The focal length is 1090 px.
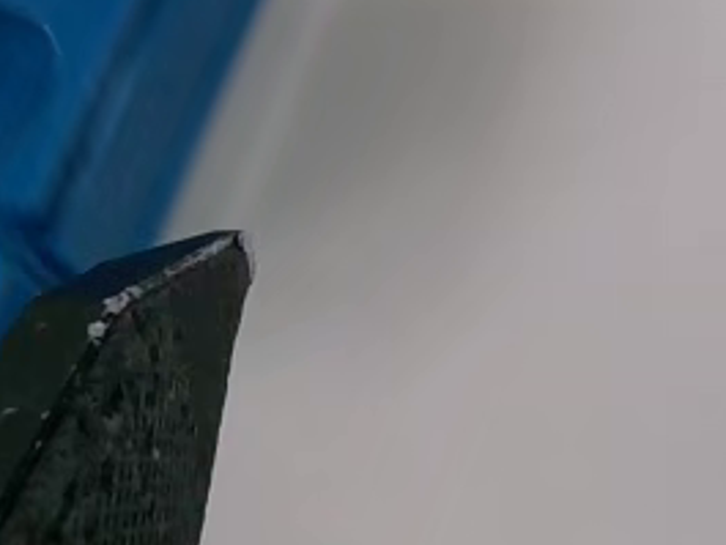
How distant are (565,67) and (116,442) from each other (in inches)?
5.57

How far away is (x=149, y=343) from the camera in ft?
0.265

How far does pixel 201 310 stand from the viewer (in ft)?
0.303

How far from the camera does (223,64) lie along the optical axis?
200mm

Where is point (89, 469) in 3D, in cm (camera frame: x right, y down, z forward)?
(-1.7, 1.2, 7.1)

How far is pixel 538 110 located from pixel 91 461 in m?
0.138

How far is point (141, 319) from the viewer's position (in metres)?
0.079

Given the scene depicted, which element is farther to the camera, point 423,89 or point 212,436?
point 423,89

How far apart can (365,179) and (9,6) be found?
6.4 centimetres

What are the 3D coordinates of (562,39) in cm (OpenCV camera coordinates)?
(3.8, -4.4, 19.9)

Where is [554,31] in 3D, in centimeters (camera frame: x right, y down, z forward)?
(3.6, -4.6, 20.0)

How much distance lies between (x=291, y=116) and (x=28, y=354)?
129mm

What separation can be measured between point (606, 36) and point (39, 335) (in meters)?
0.148

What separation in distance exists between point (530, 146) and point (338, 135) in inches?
1.35

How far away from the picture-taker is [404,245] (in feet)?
0.612

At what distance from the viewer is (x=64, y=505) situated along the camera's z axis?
6.9 cm

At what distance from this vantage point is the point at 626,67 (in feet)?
0.641

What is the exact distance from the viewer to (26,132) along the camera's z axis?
153 millimetres

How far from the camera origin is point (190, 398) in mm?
90
